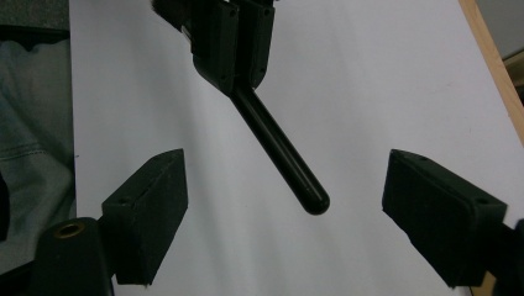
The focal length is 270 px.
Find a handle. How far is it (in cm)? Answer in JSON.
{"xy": [299, 176], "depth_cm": 11.2}
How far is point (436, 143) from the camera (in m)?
0.298
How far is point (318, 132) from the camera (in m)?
0.248
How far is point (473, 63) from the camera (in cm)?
37.2
